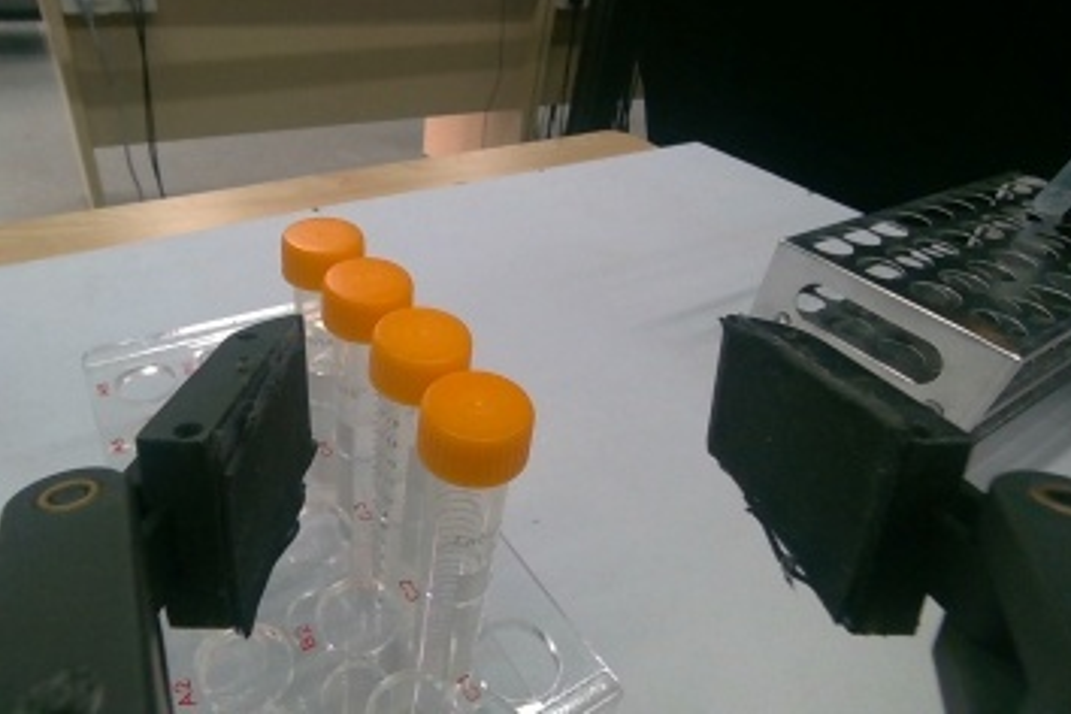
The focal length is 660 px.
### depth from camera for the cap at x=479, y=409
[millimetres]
It's about 117 millimetres away.

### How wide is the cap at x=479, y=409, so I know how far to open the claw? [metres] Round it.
The cap at x=479, y=409: about 0.02 metres.

